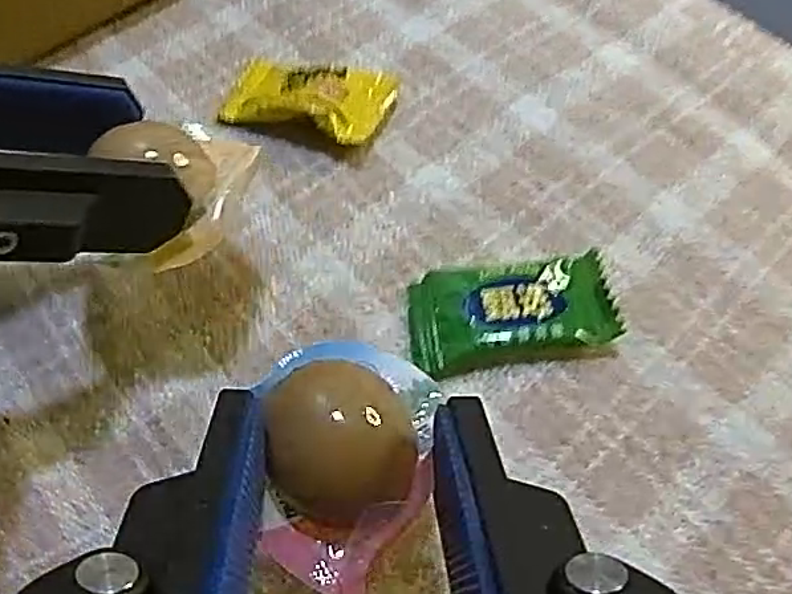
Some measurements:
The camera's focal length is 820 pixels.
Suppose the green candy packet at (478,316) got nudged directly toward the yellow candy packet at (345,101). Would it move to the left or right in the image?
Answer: left
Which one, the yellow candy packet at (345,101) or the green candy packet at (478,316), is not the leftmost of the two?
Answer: the green candy packet
